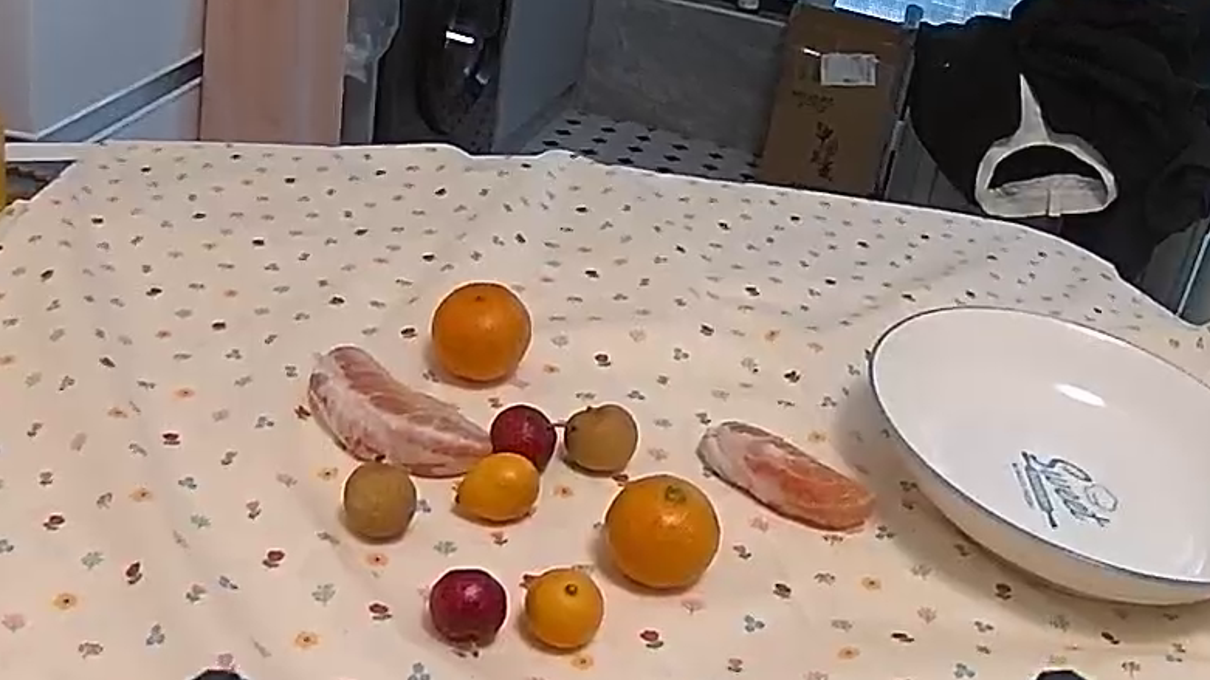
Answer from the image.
Grasp planning: width of the orange located at <659, 530>?
39 millimeters

What distance is the red fruit located at <470, 606> from the camera at?
351 millimeters

what is distance of the cloth located at <1124, 61> to the camera
1318 millimeters

Tell me how far into the scene the orange located at <659, 530> sits, measured from the camera.
387 millimeters

